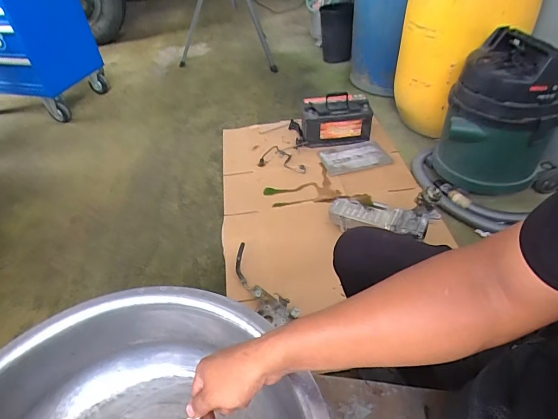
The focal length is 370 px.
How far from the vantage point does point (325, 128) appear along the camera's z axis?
5.407 ft

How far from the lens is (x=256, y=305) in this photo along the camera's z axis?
3.645ft

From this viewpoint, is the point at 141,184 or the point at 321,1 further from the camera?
the point at 321,1

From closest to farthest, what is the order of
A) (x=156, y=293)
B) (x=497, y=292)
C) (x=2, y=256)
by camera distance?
(x=497, y=292), (x=156, y=293), (x=2, y=256)

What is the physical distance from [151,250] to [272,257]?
0.449 metres

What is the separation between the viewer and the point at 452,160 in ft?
4.312

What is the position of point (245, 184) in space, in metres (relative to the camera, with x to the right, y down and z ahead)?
(-0.139, -0.106, 1.553)

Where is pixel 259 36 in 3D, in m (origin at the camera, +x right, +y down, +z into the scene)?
(-0.138, -1.211, 2.589)

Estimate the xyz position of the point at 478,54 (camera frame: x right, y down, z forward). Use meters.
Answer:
(0.682, -0.530, 1.262)

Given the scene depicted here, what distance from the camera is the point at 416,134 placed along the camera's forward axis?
182.7 cm

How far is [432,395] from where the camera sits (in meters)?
0.566

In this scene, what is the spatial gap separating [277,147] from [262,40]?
1.170 meters

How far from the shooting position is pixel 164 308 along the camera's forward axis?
57.6 centimetres

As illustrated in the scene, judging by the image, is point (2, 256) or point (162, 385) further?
point (2, 256)

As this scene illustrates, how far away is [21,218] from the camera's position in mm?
1500

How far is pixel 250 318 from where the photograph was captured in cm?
53.5

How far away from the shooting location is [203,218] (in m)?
1.457

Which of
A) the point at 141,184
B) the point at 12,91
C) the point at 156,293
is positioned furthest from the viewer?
the point at 12,91

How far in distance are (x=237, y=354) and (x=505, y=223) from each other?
1.215 metres

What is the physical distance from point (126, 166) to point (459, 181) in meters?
1.432

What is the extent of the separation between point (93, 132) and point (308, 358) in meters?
1.922

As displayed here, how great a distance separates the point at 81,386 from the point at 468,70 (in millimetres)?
1360

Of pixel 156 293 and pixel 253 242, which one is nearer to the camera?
pixel 156 293
